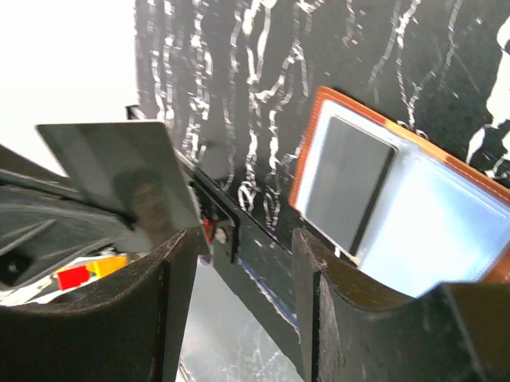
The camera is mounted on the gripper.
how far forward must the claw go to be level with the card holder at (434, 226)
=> Around 2.0 cm to go.
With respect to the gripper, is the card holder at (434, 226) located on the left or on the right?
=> The card holder at (434, 226)? right.
